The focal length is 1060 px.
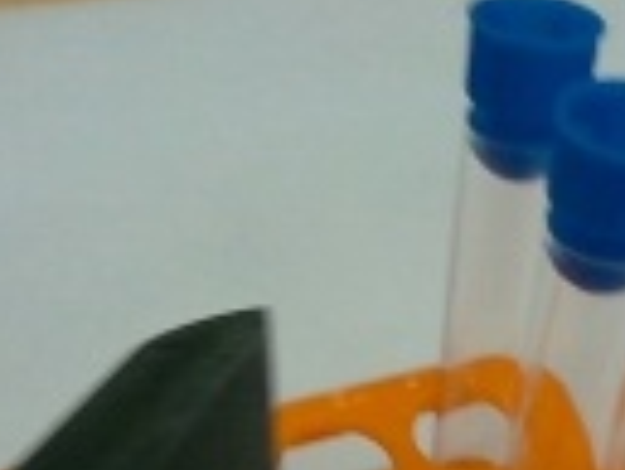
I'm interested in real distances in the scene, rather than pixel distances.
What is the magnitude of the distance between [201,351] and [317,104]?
0.255 meters

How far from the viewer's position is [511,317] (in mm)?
145

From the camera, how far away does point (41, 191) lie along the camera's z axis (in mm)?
306

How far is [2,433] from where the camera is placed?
23.5cm

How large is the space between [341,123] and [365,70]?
3.5 centimetres

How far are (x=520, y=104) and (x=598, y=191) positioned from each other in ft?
0.076

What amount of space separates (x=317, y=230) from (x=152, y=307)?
49mm

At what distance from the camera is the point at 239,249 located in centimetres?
28.3

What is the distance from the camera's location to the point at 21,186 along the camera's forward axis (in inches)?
12.09

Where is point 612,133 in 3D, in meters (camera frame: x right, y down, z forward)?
(0.032, -0.011, 0.111)

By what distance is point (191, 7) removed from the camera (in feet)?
1.292

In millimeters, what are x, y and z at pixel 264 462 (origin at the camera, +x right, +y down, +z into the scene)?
(-4, 20, 93)

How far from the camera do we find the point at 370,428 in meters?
0.165

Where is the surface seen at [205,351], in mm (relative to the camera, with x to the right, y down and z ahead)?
(-8, 10, 90)

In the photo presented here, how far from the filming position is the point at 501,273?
0.141m

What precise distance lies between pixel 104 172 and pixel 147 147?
1.6cm

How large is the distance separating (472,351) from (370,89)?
20.5cm

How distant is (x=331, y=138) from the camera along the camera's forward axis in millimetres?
325

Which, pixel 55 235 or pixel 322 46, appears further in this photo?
pixel 322 46
